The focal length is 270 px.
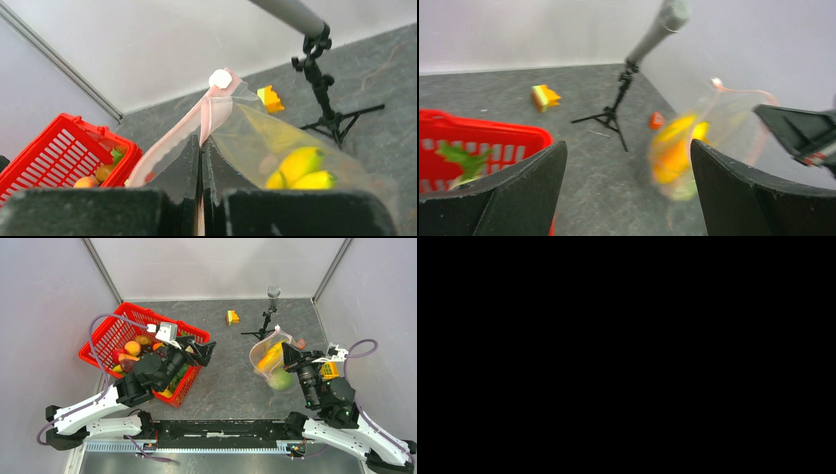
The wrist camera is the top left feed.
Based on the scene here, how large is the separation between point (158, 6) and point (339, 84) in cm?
50.8

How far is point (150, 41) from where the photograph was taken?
2.705 feet

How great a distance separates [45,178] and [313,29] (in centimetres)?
74.1

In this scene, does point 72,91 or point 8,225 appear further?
point 72,91

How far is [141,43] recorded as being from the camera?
0.834 metres

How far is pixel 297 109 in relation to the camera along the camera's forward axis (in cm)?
62.2

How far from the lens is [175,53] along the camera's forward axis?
840 mm

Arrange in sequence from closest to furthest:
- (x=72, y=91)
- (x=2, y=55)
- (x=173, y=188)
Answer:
(x=173, y=188) → (x=2, y=55) → (x=72, y=91)

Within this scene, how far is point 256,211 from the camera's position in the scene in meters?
0.033

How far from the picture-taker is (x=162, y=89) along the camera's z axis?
0.968 m

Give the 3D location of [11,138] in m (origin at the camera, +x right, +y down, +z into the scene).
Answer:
(-0.586, 0.061, 0.786)

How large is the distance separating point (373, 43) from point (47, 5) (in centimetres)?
91.5

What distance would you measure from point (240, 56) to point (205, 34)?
0.121 m

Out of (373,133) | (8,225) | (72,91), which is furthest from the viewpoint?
(72,91)

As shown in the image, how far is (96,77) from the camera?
3.254ft

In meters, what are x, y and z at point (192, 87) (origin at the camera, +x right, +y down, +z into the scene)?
(-0.056, -0.105, 0.921)

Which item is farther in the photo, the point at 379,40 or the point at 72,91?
the point at 72,91

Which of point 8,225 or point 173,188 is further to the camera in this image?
point 173,188

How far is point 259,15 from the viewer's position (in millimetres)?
694

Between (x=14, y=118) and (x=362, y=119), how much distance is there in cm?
93.1

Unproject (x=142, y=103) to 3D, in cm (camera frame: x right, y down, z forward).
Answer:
(-25.8, -5.7, 104.7)

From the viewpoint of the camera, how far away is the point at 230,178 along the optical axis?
8.7 cm

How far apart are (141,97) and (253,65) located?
45.6 cm
